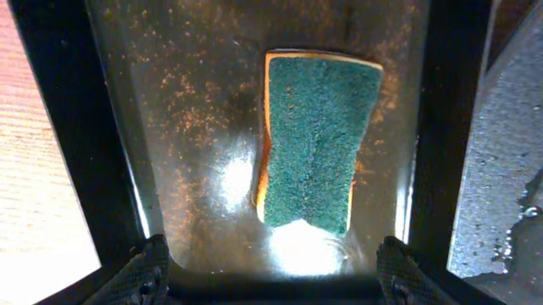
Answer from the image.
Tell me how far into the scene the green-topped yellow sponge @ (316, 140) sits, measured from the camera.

130 mm

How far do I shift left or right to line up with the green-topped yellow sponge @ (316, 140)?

20 mm to the right

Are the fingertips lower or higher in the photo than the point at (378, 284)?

higher

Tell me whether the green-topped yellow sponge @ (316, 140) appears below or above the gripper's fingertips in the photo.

above

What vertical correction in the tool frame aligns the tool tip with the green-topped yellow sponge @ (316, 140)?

20 mm up

